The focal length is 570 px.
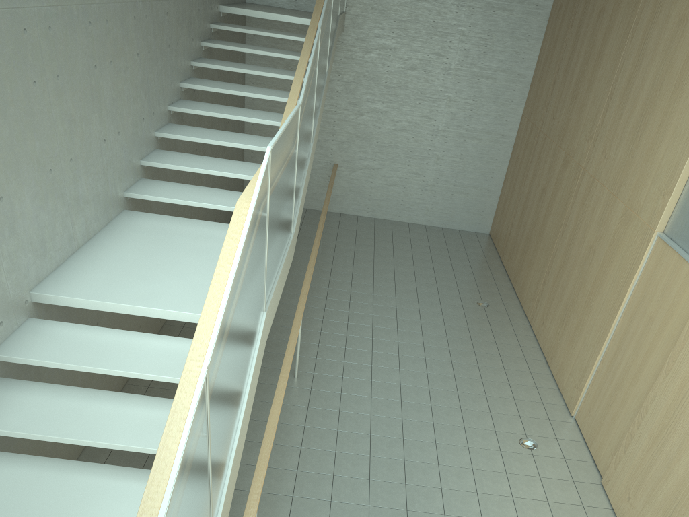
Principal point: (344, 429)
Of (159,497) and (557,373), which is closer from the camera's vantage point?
(159,497)

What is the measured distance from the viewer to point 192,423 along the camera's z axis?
211cm

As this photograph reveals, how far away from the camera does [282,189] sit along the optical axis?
13.0 ft

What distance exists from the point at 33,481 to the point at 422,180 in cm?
927

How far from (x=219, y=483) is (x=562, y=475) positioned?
12.2 feet

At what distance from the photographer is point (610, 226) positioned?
588cm

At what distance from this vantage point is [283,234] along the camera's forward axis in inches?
172

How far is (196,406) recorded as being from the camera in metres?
2.15

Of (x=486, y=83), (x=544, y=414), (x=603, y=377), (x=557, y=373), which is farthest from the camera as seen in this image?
(x=486, y=83)

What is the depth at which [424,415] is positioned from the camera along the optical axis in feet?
19.5

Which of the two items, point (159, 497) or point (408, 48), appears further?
point (408, 48)

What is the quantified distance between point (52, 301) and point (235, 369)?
66.7 inches

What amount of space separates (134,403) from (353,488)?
2.12 m

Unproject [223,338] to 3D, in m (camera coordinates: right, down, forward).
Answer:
(-0.54, -0.40, 2.54)

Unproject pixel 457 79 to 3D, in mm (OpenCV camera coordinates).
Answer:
(1853, -5762, 9400)

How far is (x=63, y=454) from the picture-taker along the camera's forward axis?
4.56m

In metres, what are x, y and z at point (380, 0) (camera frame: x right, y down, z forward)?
(0.56, -6.62, 8.82)

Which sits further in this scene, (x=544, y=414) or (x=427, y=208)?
(x=427, y=208)

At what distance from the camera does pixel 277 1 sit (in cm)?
889

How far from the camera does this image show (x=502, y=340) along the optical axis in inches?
295

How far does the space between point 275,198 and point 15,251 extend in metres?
1.65

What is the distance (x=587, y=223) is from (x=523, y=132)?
3991 millimetres

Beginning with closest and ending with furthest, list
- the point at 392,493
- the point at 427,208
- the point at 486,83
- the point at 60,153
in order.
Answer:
1. the point at 60,153
2. the point at 392,493
3. the point at 486,83
4. the point at 427,208
